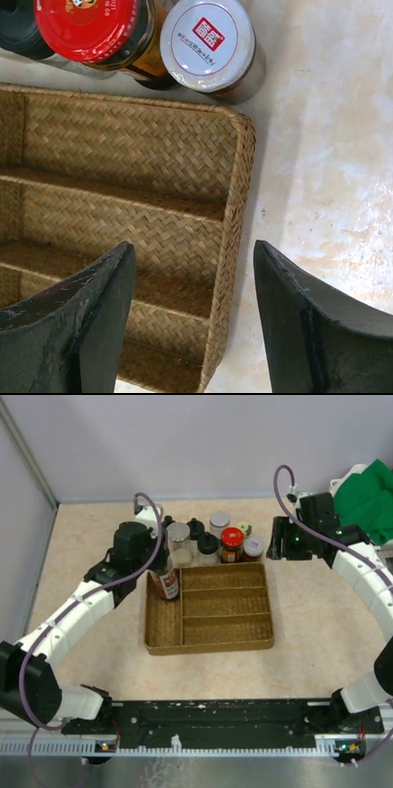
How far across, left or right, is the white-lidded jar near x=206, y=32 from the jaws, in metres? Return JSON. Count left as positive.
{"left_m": -0.006}
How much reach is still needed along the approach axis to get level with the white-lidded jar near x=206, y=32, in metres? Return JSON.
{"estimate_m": 0.145}
